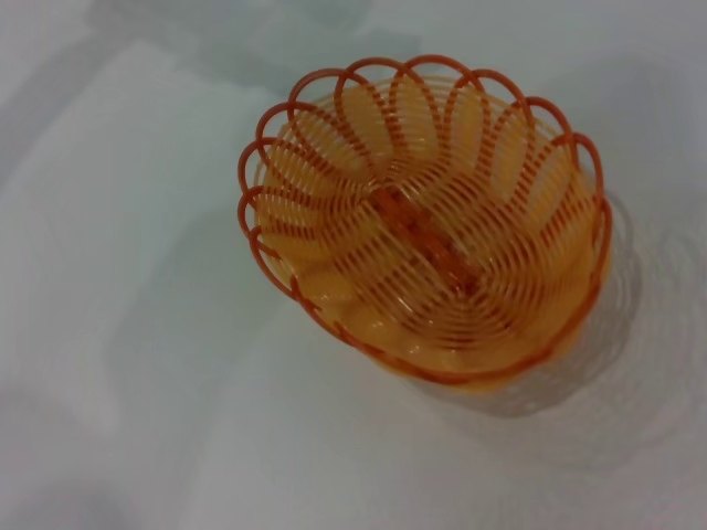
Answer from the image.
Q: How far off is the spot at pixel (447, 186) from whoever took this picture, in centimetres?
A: 32.2 centimetres
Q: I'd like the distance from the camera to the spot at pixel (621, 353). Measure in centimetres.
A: 27.6 centimetres
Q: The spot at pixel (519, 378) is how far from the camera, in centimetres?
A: 28.2 centimetres
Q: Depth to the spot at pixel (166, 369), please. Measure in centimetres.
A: 33.6 centimetres
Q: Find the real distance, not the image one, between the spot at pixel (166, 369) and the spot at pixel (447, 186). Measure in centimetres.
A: 16.7 centimetres
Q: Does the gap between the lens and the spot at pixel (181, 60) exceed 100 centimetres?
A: No
